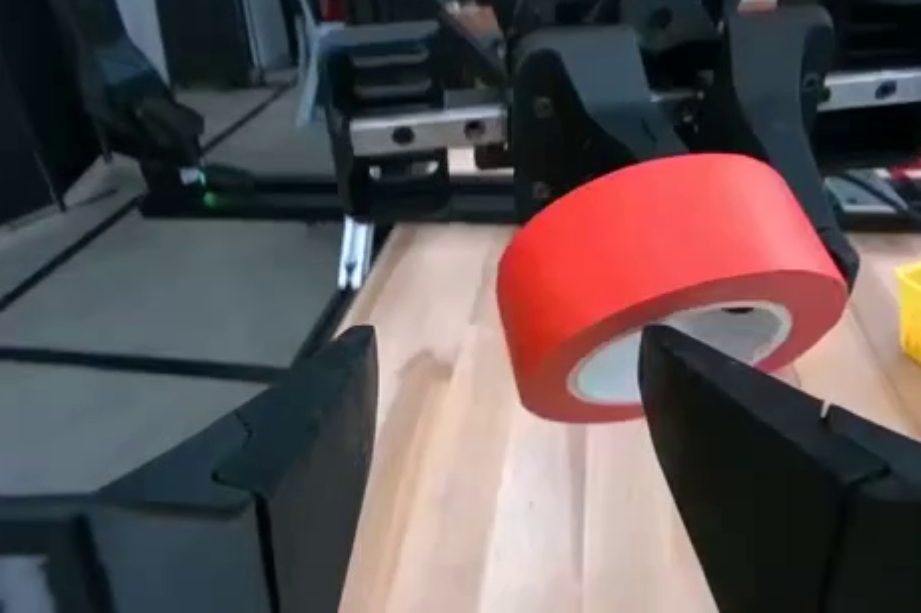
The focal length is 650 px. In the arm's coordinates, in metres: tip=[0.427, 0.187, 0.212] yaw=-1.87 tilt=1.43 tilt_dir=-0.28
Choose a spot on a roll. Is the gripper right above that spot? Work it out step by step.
Roll: pixel (666, 274)
Spot straight below the gripper: (523, 364)
Error right in the picture ≈ 0.023 m
Error up in the picture ≈ -0.002 m
Picture right, in the arm's axes = (cos(yaw), sin(yaw)) = (cos(-1.87), sin(-1.87)) = (-0.295, -0.956)
Picture up, in the arm's axes = (-sin(yaw), cos(yaw)) = (0.956, -0.295)
Move = error right × picture right + error up × picture up = 0.023 × (-0.295, -0.956) + (-0.002) × (0.956, -0.295) = (-0.009, -0.021) m
Goal = tip + move = (0.427, 0.187) + (-0.009, -0.021) = (0.418, 0.166) m
Distance to move = √((-0.009)² + (-0.021)²) = 0.023 m
Lined up (within 0.02 m)? 0.023 ≥ 0.02, so no
